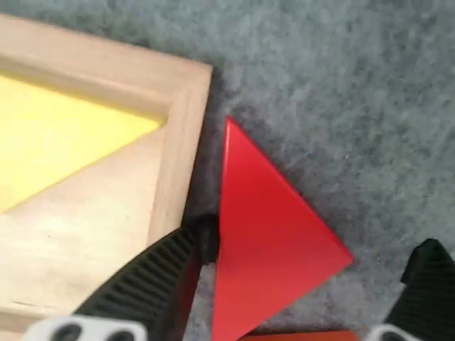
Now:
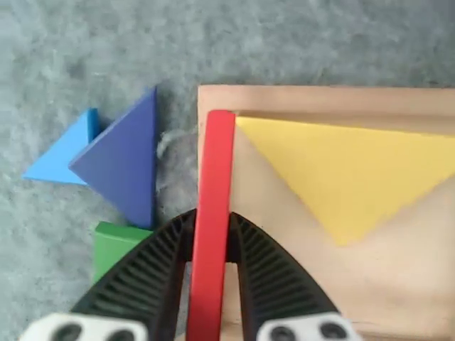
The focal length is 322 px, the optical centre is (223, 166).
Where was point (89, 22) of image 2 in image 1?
out of view
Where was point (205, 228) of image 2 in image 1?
out of view
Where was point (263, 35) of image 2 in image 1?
out of view
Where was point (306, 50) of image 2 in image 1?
out of view
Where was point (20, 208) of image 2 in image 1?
out of view
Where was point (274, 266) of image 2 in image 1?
on the gripper
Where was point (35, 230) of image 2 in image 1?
out of view
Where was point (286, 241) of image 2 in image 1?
out of view
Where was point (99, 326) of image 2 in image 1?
on the gripper
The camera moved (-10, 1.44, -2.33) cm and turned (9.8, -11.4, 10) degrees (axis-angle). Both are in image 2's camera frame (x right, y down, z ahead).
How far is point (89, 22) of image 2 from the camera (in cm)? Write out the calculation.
In image 1: out of view, so can't triangulate
Depth ~ 14.6 cm
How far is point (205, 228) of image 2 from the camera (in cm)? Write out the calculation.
In image 1: out of view, so can't triangulate
Depth ~ 10.7 cm
